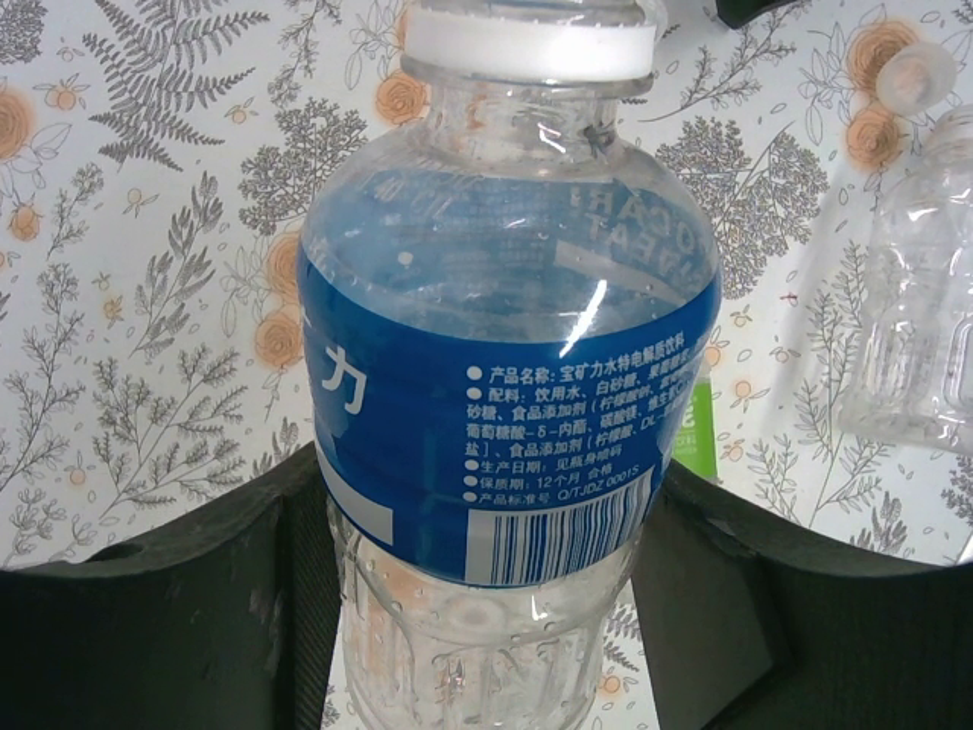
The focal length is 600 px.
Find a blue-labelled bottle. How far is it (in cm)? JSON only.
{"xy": [508, 272], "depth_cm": 6.7}
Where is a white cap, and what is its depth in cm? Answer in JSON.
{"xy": [497, 46], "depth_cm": 6.3}
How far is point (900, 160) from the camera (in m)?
0.307
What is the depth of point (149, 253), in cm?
32.9
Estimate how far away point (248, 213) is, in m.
0.326
